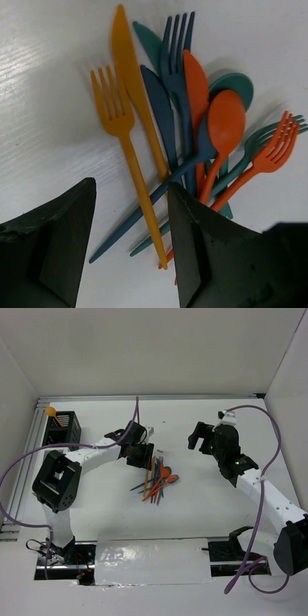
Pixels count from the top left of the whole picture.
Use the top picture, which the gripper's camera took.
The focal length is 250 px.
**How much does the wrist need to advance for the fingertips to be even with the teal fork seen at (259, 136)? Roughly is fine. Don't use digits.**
six centimetres

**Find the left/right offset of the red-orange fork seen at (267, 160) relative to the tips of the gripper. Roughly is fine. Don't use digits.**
ten centimetres to the right

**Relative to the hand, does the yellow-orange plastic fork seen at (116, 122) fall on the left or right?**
left

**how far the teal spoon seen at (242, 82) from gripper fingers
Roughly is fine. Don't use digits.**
eleven centimetres

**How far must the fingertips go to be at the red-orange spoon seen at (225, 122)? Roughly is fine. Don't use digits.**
eight centimetres

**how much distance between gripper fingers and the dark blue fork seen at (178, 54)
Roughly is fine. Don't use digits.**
nine centimetres

